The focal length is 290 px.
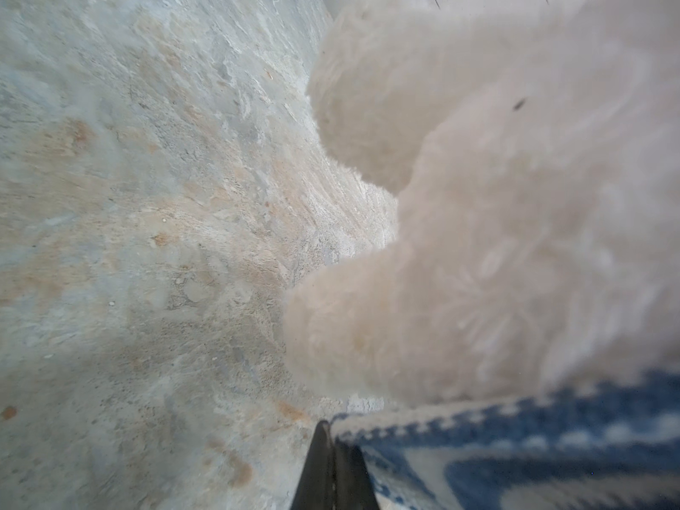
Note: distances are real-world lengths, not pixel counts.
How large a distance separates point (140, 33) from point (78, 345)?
20.4 centimetres

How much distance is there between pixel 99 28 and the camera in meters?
0.182

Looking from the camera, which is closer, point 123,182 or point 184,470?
point 184,470

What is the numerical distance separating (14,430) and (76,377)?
0.021 metres

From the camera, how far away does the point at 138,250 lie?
0.145 meters

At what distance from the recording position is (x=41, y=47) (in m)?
0.151

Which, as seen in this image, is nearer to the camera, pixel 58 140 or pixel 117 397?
pixel 117 397

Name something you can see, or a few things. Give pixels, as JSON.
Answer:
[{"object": "striped shirt", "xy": [601, 410]}]

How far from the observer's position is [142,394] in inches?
4.78

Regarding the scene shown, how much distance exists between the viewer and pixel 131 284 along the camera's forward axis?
13.6 centimetres

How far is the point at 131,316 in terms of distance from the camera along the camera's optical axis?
0.131m

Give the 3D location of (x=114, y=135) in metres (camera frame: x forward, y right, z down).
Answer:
(0.160, -0.127, -0.062)

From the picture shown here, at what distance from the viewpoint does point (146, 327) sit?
0.133 meters

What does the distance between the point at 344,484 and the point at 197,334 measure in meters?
0.118

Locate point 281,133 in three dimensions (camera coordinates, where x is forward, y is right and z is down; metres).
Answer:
(0.292, -0.060, -0.113)

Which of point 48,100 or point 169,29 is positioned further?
point 169,29

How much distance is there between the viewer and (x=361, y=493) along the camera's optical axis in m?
0.059

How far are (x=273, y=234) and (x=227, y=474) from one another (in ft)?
0.483
